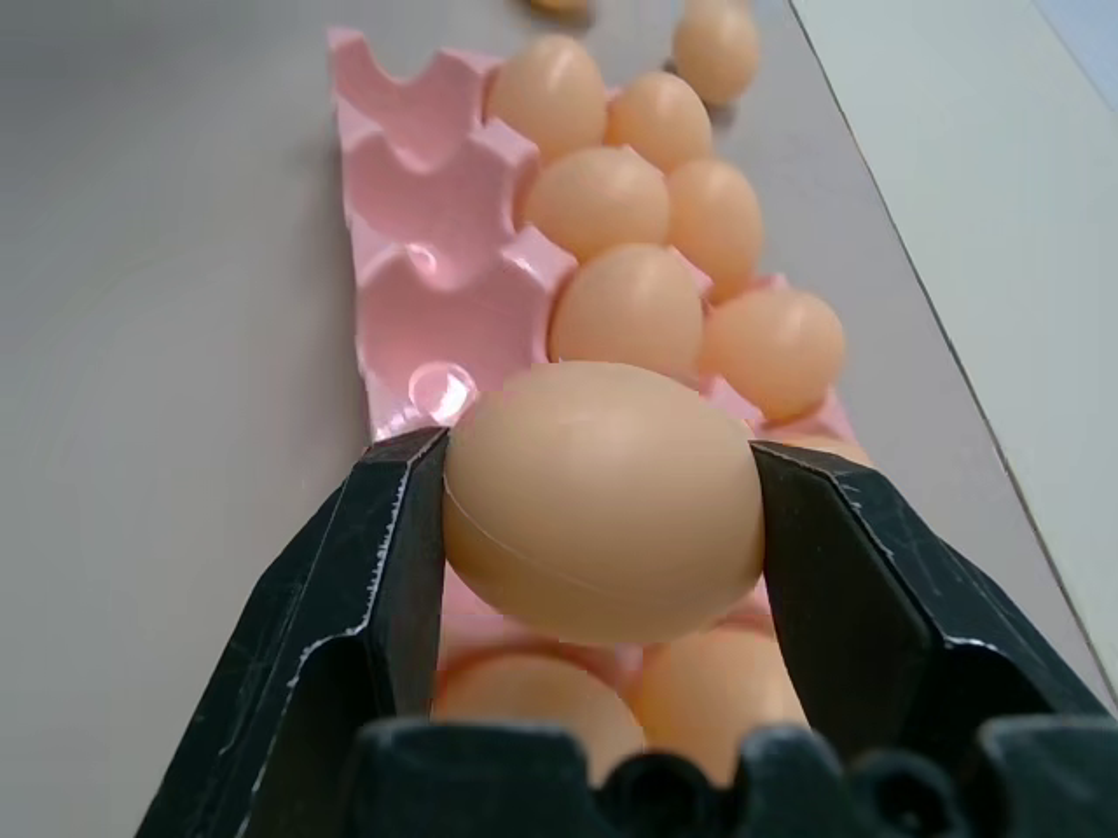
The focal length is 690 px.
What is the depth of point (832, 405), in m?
0.21
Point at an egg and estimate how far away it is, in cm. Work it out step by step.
Pixel: (603, 524)
Endpoints: (444, 503), (760, 503)
Size in the image = 760 - 444 = 316 px
Actual size ~ 4.2 cm
Distance from the camera = focal length * actual size / size in the image = 690 * 4.2 / 316 = 9.2 cm
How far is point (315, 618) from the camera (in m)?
0.06
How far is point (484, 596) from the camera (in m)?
0.09
